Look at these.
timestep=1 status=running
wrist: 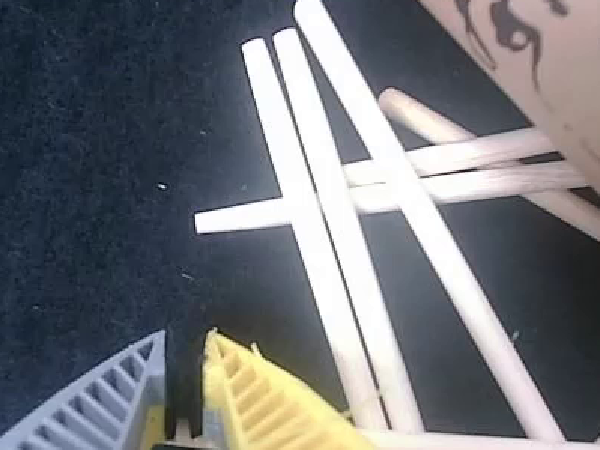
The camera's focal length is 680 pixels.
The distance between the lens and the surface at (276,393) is 10.9 cm.
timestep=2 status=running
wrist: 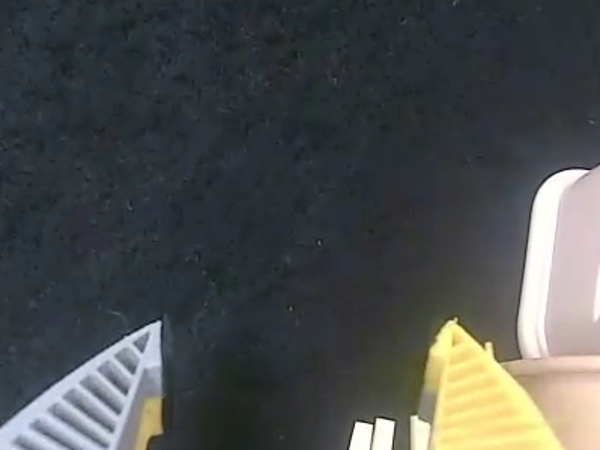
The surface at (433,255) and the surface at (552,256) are 3.1 cm apart.
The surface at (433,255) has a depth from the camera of 19.6 cm.
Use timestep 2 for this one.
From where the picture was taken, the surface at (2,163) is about 16.5 cm away.
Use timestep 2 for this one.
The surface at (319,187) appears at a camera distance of 19.1 cm.
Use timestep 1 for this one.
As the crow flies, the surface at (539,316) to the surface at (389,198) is 3.9 cm.
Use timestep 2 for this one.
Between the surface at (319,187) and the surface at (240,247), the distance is 3.0 cm.
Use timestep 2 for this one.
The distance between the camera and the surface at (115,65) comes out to 18.2 cm.
